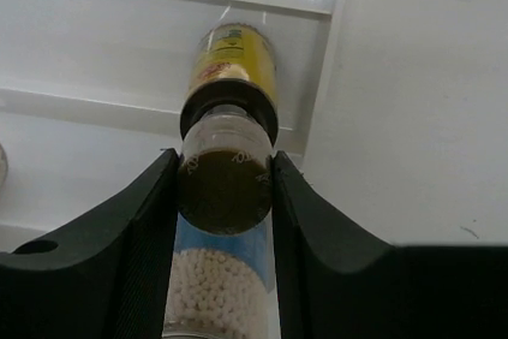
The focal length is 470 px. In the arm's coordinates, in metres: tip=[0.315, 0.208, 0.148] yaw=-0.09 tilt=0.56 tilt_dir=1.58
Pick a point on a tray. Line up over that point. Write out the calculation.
Tray: pixel (43, 30)
Spot straight below the gripper: (226, 161)
Gap right in the image ≈ -0.119 m
Gap up in the image ≈ 0.018 m
Image right, in the arm's axes = (cos(yaw), sin(yaw)) = (cos(-0.09), sin(-0.09)) = (0.996, -0.090)
Image up, in the arm's axes = (-sin(yaw), cos(yaw)) = (0.090, 0.996)
Move = gap right × image right + gap up × image up = -0.119 × (0.996, -0.090) + 0.018 × (0.090, 0.996) = (-0.117, 0.029) m
New position = tip + move = (0.315, 0.208) + (-0.117, 0.029) = (0.198, 0.237) m
Length of the move = √((-0.117)² + 0.029²) = 0.121 m
Lined up before the move (within 0.02 m)? 0.121 ≥ 0.02, so no
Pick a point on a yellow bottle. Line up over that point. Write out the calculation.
Yellow bottle: pixel (235, 69)
Spot straight below the gripper: (226, 161)
Gap right in the image ≈ -0.001 m
Gap up in the image ≈ 0.019 m
Image right, in the arm's axes = (cos(yaw), sin(yaw)) = (cos(-0.09), sin(-0.09)) = (0.996, -0.090)
Image up, in the arm's axes = (-sin(yaw), cos(yaw)) = (0.090, 0.996)
Move = gap right × image right + gap up × image up = -0.001 × (0.996, -0.090) + 0.019 × (0.090, 0.996) = (0.001, 0.019) m
New position = tip + move = (0.315, 0.208) + (0.001, 0.019) = (0.316, 0.227) m
Length of the move = √(0.001² + 0.019²) = 0.019 m
Lined up before the move (within 0.02 m)? 0.019 < 0.02, so yes
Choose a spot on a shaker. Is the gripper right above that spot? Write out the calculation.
Shaker: pixel (216, 296)
Spot straight below the gripper: (226, 161)
Gap right in the image ≈ -0.007 m
Gap up in the image ≈ -0.068 m
Image right, in the arm's axes = (cos(yaw), sin(yaw)) = (cos(-0.09), sin(-0.09)) = (0.996, -0.090)
Image up, in the arm's axes = (-sin(yaw), cos(yaw)) = (0.090, 0.996)
Move = gap right × image right + gap up × image up = -0.007 × (0.996, -0.090) + (-0.068) × (0.090, 0.996) = (-0.013, -0.067) m
New position = tip + move = (0.315, 0.208) + (-0.013, -0.067) = (0.302, 0.141) m
Length of the move = √((-0.013)² + (-0.067)²) = 0.068 m
Lined up (within 0.02 m)? 0.068 ≥ 0.02, so no
